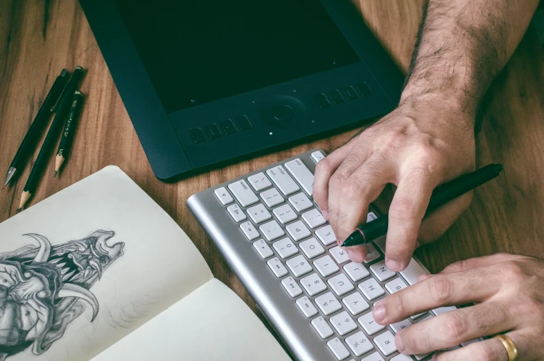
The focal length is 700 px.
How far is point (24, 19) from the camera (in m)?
0.65
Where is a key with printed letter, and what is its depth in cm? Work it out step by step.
Location: (283, 180)
Edges: (271, 168), (294, 191)
Size in pixels = sqrt((294 - 271)^2 + (191 - 168)^2) = 33 px
True size ≈ 2.6 cm
Depth = focal length * true size / size in pixels = 700 * 2.6 / 33 = 55.2 cm
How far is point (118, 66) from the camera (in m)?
0.61
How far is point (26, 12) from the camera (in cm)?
66.1
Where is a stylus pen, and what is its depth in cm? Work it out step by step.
Location: (434, 203)
Edges: (341, 246), (501, 165)
Size in pixels = sqrt((501 - 341)^2 + (246 - 165)^2) = 179 px
True size ≈ 13.7 cm
Depth = focal length * true size / size in pixels = 700 * 13.7 / 179 = 53.6 cm
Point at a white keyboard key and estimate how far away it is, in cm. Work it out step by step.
Location: (301, 174)
Edges: (291, 160), (312, 191)
Size in pixels = sqrt((312 - 291)^2 + (191 - 160)^2) = 37 px
True size ≈ 3.0 cm
Depth = focal length * true size / size in pixels = 700 * 3.0 / 37 = 56.8 cm
